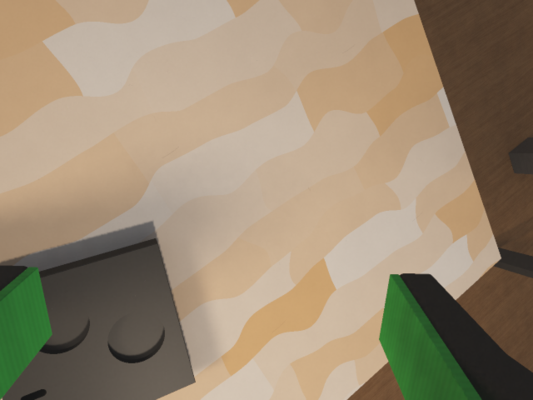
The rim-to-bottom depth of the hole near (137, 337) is 0.5 cm.
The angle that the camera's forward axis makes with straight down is 23°.
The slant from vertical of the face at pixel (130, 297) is 90°.
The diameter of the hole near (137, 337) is 3.9 cm.
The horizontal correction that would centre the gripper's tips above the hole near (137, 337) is 9.7 cm.
